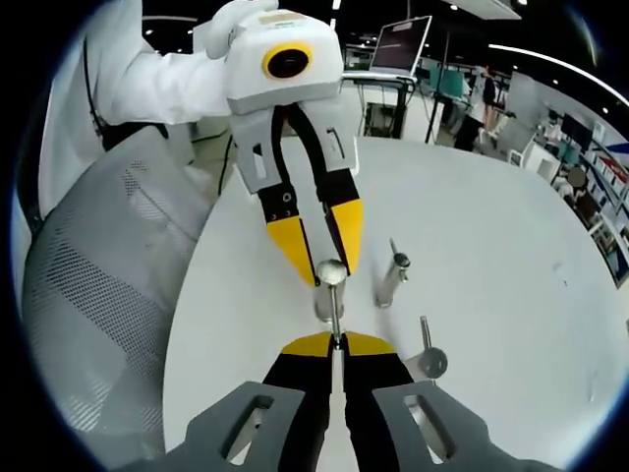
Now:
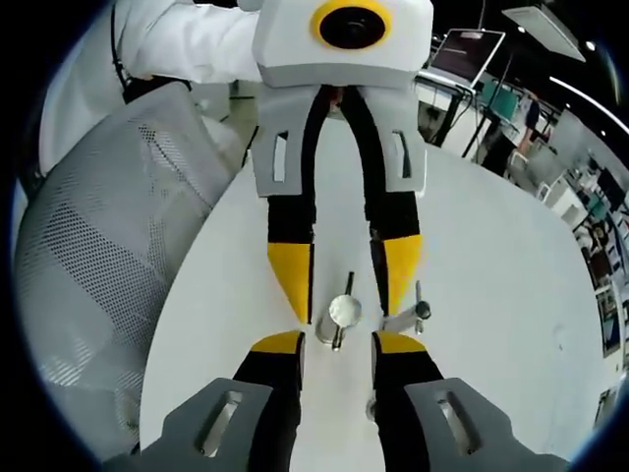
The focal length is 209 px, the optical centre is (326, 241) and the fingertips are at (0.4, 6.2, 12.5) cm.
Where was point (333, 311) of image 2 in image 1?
[322, 274]
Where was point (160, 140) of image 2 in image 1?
[143, 181]
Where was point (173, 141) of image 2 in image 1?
[154, 181]
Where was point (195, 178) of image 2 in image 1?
[178, 215]
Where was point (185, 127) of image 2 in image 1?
[163, 167]
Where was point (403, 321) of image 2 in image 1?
[391, 276]
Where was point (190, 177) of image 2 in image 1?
[173, 215]
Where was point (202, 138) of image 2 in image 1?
[180, 174]
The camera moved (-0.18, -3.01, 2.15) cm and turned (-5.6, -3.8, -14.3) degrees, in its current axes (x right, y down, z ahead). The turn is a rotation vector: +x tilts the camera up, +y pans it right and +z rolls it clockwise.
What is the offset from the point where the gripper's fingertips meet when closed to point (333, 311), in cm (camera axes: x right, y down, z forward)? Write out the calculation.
In image 1: (322, 274)
Lens distortion: small
Without the rotation = (322, 274) rotated by (5.6, 3.8, 14.3) degrees = (330, 253)
Shift in y = 253 − 311 = -58 px
Pixels from centre = 253 − 241 = 12 px
Depth = (focal length × move down − pixels from centre × move ahead) ÷ shift = (209 × (-3.01) − 12 × 2.15) ÷ (-58) = (-629.09 − 25.8) ÷ (-58) = -654.89 ÷ (-58) = 11.3 cm
Right of the camera = (x − centre x) × depth ÷ focal length = (333 − 326) × 11.3 ÷ 209 = 0.4 cm
Down from the camera = (y − centre y) × depth ÷ focal length = (311 − 241) × 11.3 ÷ 209 = 3.8 cm
Offset = (right, down, depth) − fingertips = (0.4, 3.8, 11.3) − (0.4, 6.2, 12.5) = (0.0, -2.4, -1.2) cm
Between the fingers? no
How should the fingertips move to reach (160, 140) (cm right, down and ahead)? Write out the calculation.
In image 1: (143, 181)
Lens distortion: too large to triangulate
Estimated depth ≈ 15.7 cm
Right of the camera ≈ -18.6 cm
Down from the camera ≈ -11.3 cm
Offset = (right, down, depth) − fingertips = (-18.6, -11.3, 15.7) − (0.4, 6.2, 12.5) = (-19.0, -17.5, 3.2) cm
Between the fingers? no
